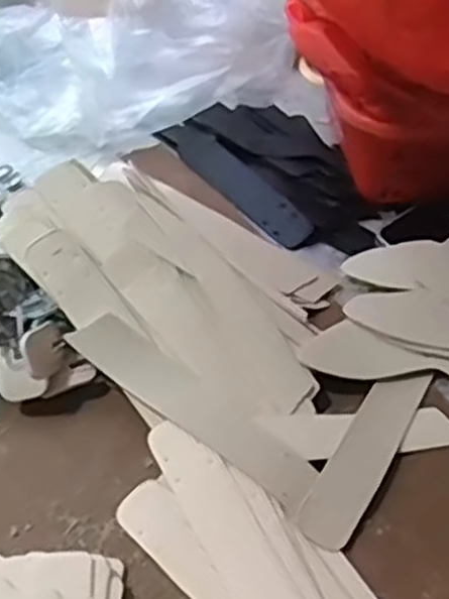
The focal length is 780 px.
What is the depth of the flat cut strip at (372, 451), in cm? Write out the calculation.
Opposite edges: (422, 373), (323, 549)
True size ≈ 12.6 cm
Apparent size = √((422 - 323)² + (549 - 373)²) = 202 px
Distance from the camera = focal length × true size / apparent size = 780 × 12.6 / 202 = 48.7 cm
